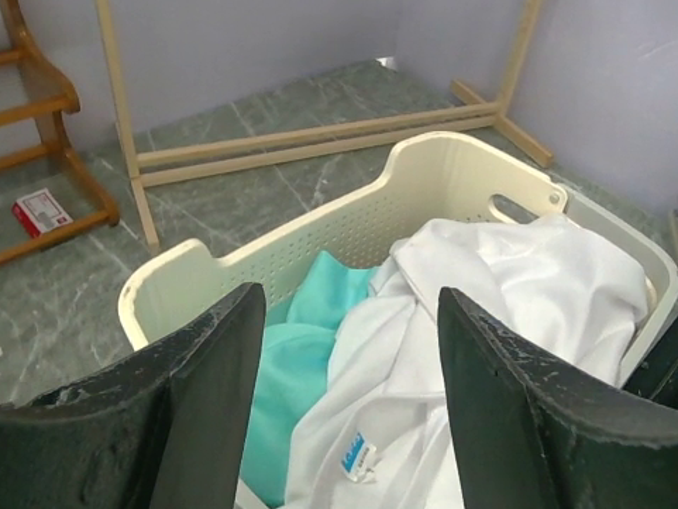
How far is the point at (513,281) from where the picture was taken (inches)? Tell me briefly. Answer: Around 16.4 inches.
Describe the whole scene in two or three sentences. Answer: A cream plastic basket holding white and teal fabric sits in front of two dark gripper fingers. Behind it, a light wooden frame stands on a grey-green marbled floor near pale walls. At the left is part of a brown wooden piece of furniture, with a small red and white box near its base.
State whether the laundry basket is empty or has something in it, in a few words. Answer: It has fabric in it.
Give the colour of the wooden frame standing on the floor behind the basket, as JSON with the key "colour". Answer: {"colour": "light brown"}
